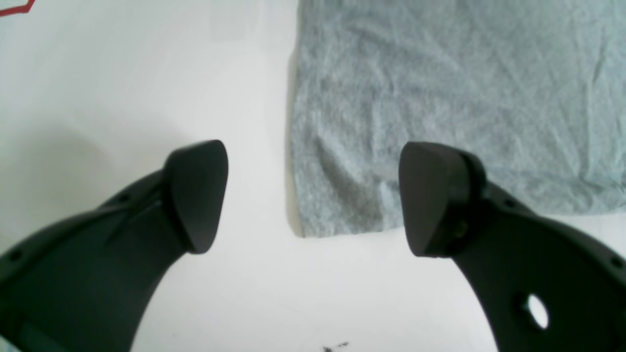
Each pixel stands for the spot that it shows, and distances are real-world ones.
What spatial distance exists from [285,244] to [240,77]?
0.494 ft

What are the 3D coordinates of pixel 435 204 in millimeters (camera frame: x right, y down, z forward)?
(34, 7, 77)

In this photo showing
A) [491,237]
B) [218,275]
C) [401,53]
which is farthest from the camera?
[401,53]

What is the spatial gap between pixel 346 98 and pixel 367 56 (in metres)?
0.052

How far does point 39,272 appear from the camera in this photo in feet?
0.155

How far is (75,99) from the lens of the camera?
0.217 meters

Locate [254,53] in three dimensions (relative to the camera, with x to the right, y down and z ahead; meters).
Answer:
(-0.059, -0.115, 0.243)

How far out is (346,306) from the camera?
0.193 metres

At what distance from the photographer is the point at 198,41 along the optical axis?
24.0 centimetres

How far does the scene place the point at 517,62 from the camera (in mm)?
278

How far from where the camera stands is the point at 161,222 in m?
0.075

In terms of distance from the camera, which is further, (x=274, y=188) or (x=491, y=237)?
(x=274, y=188)

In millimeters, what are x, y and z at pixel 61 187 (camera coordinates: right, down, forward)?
(-196, 6, 200)

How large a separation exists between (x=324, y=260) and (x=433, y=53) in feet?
0.745

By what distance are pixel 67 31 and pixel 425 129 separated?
1.091ft

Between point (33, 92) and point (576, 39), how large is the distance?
546mm

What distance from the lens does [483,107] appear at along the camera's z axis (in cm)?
25.6

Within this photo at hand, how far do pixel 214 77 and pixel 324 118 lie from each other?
10.3cm

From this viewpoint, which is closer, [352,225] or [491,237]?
[491,237]

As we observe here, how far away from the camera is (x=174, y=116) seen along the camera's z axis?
22.0 centimetres

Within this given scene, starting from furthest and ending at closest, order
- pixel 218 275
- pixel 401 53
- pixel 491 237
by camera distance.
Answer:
pixel 401 53
pixel 218 275
pixel 491 237

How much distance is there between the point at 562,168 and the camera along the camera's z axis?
0.808ft

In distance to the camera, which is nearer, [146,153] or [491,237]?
[491,237]
